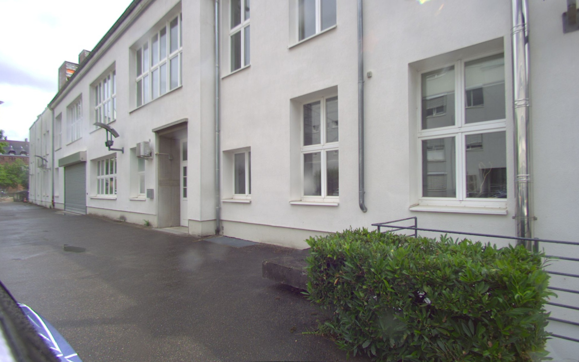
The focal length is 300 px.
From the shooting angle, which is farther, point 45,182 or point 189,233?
point 45,182

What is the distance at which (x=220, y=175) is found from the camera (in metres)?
8.98

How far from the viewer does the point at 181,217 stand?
11.2 meters

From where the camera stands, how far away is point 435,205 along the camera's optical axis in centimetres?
514

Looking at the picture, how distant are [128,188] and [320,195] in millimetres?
9234

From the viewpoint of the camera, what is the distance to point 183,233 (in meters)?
10.9

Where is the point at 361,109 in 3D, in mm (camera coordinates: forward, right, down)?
(5712, 1446, -1299)

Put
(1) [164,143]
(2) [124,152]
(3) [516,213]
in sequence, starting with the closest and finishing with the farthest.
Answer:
(3) [516,213] < (1) [164,143] < (2) [124,152]

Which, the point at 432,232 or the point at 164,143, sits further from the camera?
the point at 164,143

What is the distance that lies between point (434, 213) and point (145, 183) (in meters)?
10.4

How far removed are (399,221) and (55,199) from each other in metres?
28.9

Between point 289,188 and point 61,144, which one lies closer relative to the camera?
point 289,188

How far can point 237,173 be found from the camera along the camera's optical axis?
9.40 m

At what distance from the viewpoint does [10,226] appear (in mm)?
13221

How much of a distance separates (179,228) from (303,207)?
6409 millimetres

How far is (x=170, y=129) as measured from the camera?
33.5ft

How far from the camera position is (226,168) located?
354 inches

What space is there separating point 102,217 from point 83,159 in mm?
4528

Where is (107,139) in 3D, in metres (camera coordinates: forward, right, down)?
(15.12, -8.93, -1.96)

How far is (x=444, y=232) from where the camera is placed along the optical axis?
184 inches

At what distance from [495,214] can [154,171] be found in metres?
10.3

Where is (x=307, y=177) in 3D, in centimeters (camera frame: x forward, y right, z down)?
(745, 56, -7)

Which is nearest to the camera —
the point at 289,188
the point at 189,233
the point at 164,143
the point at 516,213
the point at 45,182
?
the point at 516,213
